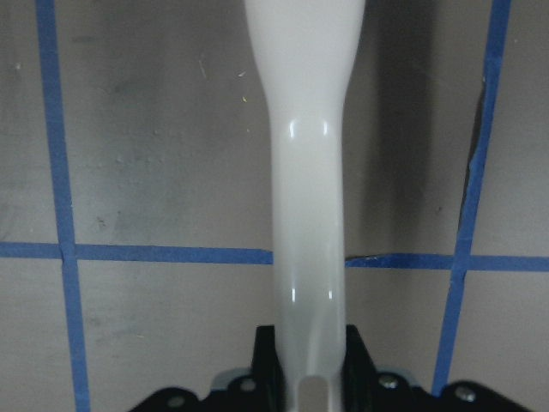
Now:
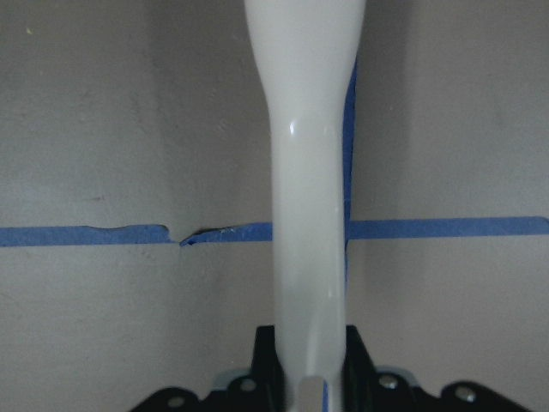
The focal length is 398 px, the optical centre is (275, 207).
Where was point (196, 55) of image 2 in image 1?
[367, 122]
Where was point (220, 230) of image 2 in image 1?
[365, 257]
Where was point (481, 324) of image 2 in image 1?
out of view
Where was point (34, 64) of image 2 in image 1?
[243, 123]
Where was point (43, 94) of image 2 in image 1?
[245, 146]
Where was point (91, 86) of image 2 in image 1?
hidden
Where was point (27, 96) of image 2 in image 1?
[233, 147]
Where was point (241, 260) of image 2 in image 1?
[378, 283]
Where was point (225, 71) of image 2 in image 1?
[387, 135]
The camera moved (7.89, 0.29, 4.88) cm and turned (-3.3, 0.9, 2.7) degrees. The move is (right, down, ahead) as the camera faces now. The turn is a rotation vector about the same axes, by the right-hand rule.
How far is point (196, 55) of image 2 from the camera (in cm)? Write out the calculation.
Match in image 1: (367, 122)
Lens distortion: small
Without the rotation = (367, 122) rotated by (3.3, -0.9, -2.7) degrees = (357, 94)
Disparity in x = 357 - 196 = 161 px
Pixels from centre = 357 - 275 = 82 px
Depth = (focal length * move right - pixels from centre * move ahead) / disparity = (398 * 7.89 - 82 * 4.88) / 161 = (3140.22 - 400.16) / 161 = 2740.06 / 161 = 17.0 cm
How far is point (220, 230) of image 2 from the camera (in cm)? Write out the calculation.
Match in image 1: (365, 257)
Lens distortion: small
Without the rotation = (365, 257) rotated by (3.3, -0.9, -2.7) degrees = (360, 230)
Disparity in x = 360 - 220 = 140 px
Pixels from centre = 360 - 275 = 85 px
Depth = (focal length * move right - pixels from centre * move ahead) / disparity = (398 * 7.89 - 85 * 4.88) / 140 = (3140.22 - 414.8) / 140 = 2725.42 / 140 = 19.5 cm
